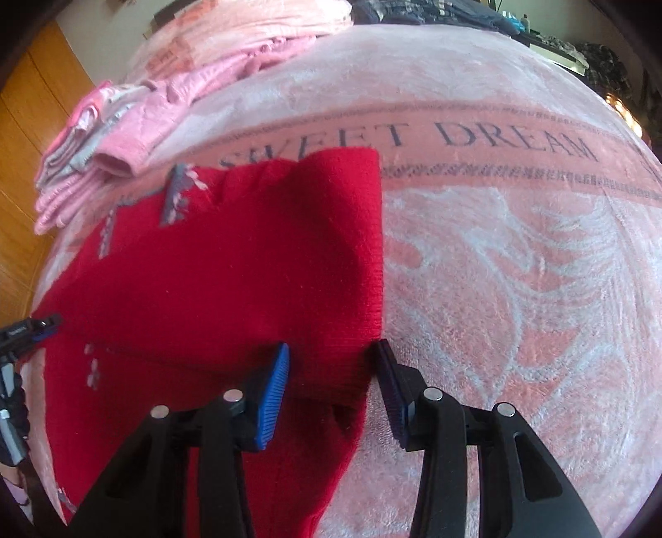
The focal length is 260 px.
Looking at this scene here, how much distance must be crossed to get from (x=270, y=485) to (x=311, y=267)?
0.12 m

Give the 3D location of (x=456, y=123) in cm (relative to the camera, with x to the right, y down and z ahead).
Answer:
(11.7, -14.7, 17.9)

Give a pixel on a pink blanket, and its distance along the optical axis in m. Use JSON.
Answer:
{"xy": [516, 289], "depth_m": 0.110}

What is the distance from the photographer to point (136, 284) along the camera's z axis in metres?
0.16

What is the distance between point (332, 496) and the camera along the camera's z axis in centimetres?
8.9

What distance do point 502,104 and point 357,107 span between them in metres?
0.17

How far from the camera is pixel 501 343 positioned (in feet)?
0.34

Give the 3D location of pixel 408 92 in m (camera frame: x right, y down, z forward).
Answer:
(0.088, -0.215, 0.220)

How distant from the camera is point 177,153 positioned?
0.901 feet

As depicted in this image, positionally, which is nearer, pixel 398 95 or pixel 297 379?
pixel 297 379

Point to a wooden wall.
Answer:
[37, 123]

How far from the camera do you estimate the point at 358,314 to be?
0.12 m

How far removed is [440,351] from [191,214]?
0.20 m

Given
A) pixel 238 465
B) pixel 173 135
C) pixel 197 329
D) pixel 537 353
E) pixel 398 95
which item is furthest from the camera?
pixel 173 135

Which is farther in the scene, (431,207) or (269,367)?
(431,207)

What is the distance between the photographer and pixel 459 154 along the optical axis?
0.16 meters

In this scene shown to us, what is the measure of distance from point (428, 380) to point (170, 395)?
148 millimetres

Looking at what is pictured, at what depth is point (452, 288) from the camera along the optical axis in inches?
4.75

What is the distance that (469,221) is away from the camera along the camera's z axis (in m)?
0.13
